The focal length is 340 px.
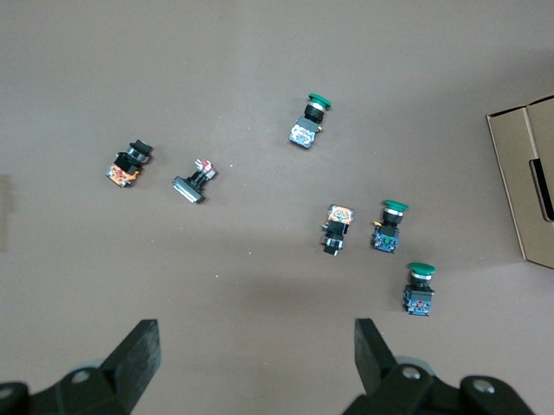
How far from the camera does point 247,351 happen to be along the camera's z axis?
1.843 ft

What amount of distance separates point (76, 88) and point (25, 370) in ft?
1.617

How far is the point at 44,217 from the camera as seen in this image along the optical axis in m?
0.556

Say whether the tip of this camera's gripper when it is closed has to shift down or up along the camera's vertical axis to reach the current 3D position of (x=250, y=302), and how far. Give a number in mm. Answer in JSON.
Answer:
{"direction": "down", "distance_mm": 95}

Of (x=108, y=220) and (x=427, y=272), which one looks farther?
(x=108, y=220)

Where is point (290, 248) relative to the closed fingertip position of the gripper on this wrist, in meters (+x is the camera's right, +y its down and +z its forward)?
(0.029, 0.005, 0.382)

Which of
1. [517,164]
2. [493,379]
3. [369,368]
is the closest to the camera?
[493,379]

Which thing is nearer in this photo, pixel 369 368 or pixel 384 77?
pixel 369 368

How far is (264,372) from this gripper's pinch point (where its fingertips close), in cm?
45.5

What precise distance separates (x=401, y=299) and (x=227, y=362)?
0.309 m

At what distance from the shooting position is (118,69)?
53.5 centimetres

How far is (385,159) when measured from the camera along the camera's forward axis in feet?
1.738

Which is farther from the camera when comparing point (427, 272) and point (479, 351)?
point (479, 351)

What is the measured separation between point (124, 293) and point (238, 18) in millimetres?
486

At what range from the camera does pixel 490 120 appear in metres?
0.513

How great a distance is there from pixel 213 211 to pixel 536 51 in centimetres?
55.9

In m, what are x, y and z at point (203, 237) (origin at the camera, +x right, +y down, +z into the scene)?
(-0.123, 0.047, 0.550)

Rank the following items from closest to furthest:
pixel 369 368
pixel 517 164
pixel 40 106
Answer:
pixel 369 368 < pixel 517 164 < pixel 40 106

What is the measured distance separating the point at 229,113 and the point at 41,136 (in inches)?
12.35

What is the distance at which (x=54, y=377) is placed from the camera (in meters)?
0.579

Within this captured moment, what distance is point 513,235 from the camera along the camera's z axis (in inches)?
20.87

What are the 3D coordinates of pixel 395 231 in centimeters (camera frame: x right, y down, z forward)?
(17.9, 3.5, 51.5)

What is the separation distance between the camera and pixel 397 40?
516 mm

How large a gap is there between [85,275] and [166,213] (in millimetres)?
179

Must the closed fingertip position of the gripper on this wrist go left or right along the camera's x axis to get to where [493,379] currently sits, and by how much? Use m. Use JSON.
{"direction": "right", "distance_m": 0.074}

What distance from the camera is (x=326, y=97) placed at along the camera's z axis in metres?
0.526

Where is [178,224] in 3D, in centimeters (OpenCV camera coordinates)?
(-16.5, 2.6, 55.0)
